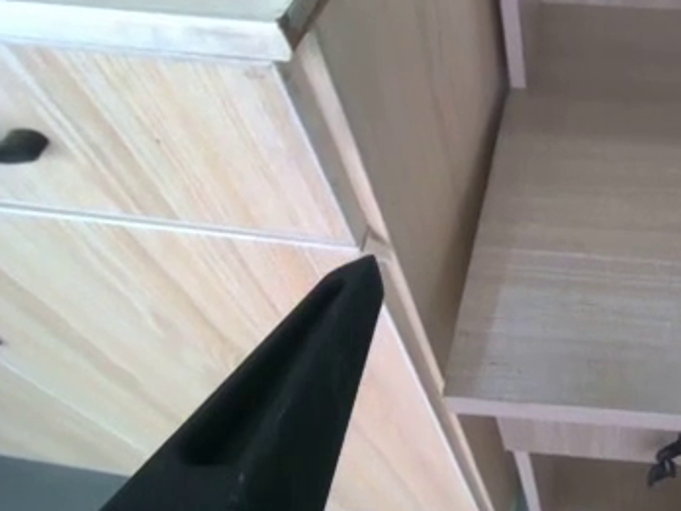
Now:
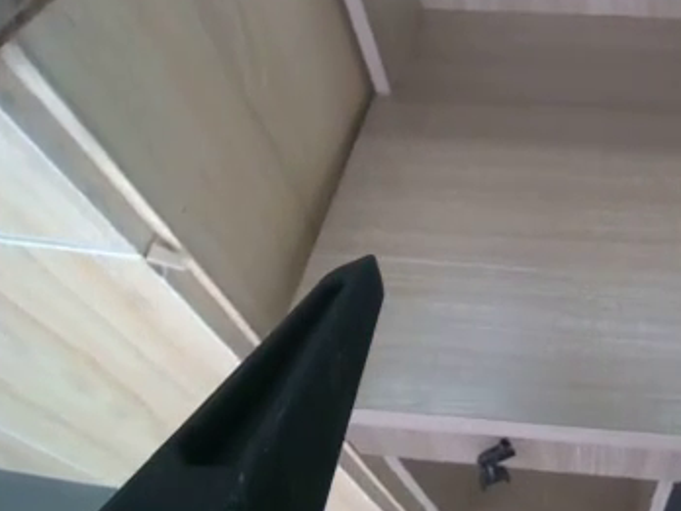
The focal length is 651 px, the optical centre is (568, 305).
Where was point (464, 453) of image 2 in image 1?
[627, 448]
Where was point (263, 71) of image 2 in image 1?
[443, 64]
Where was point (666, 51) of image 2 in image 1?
out of view
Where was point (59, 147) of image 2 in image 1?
[320, 138]
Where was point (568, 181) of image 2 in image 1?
out of view
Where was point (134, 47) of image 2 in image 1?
[375, 38]
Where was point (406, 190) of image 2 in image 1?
[557, 185]
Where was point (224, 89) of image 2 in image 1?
[422, 81]
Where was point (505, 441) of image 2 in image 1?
out of view
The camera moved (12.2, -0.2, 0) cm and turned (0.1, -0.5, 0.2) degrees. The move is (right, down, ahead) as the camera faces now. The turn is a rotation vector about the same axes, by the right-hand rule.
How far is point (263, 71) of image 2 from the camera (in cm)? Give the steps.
Match in image 1: (443, 64)
Lens distortion: small
Without the rotation = (443, 64) rotated by (-0.1, 0.5, -0.2) degrees = (448, 66)
Shift in x = 448 - 263 = 185 px
Pixels from centre = 448 - 568 = -120 px
Depth = (focal length * move right - pixels from centre * move ahead) / shift = (651 * 12.2 - (-120) * 0) / 185 = (7942.2 - 0) / 185 = 7942.2 / 185 = 42.9 cm
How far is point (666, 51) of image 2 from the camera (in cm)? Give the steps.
Match in image 1: out of view, so can't triangulate
Depth ~ 59.8 cm
